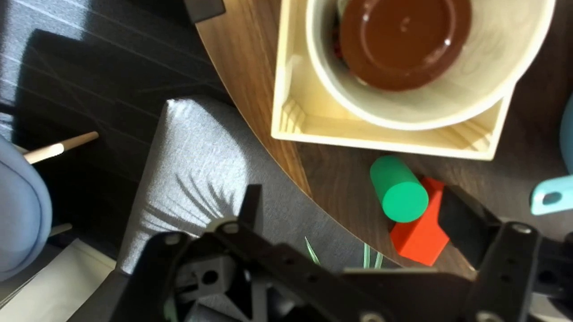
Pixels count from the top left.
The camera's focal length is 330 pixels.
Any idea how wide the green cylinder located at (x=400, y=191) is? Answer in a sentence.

Side to side, the width of the green cylinder located at (x=400, y=191) is about 1.1 inches.

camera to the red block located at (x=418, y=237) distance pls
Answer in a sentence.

The red block located at (x=418, y=237) has a depth from the camera of 9.6 inches.

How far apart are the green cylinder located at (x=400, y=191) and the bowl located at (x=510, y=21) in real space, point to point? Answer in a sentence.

The direct distance between the green cylinder located at (x=400, y=191) and the bowl located at (x=510, y=21) works out to 4.2 inches.

